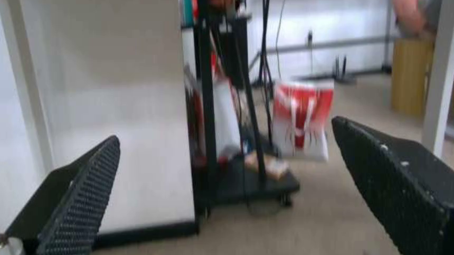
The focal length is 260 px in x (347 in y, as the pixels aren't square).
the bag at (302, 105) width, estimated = 0.26 meters
